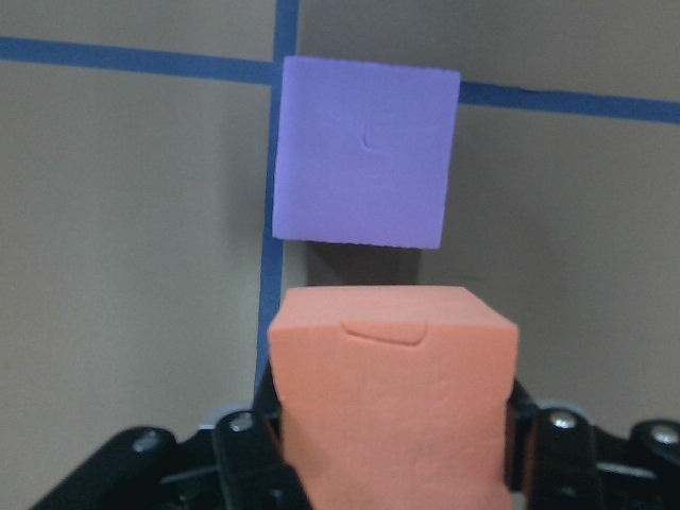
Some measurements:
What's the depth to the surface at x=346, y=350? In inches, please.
4.7
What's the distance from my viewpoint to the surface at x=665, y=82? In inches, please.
8.6
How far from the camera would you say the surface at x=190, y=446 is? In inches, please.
4.3
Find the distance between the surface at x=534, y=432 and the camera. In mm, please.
105
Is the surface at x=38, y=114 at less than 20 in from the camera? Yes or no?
Yes.
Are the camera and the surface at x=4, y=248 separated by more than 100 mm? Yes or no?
Yes.
